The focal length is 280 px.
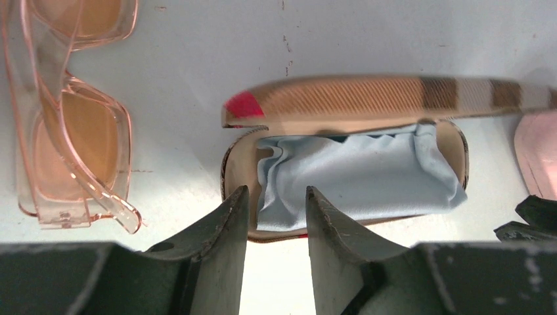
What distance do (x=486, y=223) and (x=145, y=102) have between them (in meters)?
0.293

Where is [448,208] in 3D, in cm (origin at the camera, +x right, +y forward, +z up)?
(10.6, 17.6, -3.1)

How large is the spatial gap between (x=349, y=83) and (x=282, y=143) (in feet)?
0.211

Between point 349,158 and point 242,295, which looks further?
point 242,295

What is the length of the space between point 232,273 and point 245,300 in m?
0.127

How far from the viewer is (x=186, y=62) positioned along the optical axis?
0.135 m

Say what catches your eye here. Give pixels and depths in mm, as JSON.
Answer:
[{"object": "orange-tinted sunglasses", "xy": [66, 132], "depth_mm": 129}, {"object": "open plaid case", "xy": [355, 174], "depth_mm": 170}]

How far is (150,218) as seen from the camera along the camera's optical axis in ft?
0.517

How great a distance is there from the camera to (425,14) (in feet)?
0.532

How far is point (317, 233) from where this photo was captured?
9.7cm

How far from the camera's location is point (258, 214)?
0.159m

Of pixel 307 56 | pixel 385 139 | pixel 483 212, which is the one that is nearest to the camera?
pixel 307 56

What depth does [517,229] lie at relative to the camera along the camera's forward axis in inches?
6.01

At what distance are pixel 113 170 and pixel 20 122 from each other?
0.042 m

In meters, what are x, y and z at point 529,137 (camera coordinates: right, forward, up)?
(0.179, 0.200, 0.015)

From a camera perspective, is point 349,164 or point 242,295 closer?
point 349,164

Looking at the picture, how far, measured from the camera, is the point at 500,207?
0.252 meters

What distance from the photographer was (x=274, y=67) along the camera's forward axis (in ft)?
0.485
